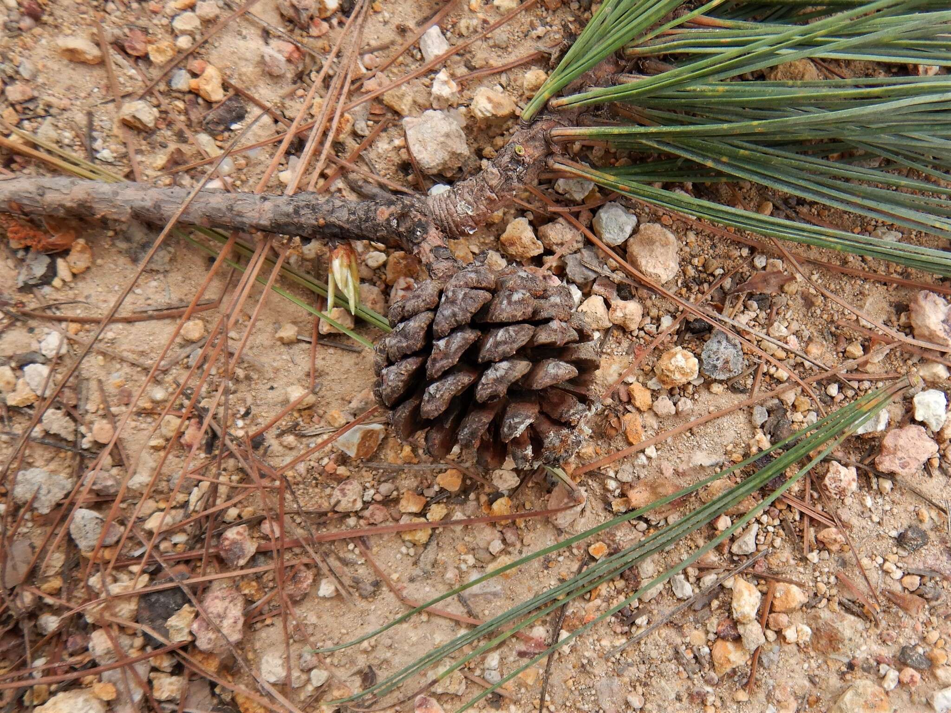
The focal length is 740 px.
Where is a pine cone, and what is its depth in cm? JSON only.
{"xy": [488, 367], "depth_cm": 20.2}
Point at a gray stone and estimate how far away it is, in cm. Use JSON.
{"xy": [41, 488], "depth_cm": 23.4}
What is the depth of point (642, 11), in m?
0.223
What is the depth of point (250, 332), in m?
0.249
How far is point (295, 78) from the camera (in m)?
0.264
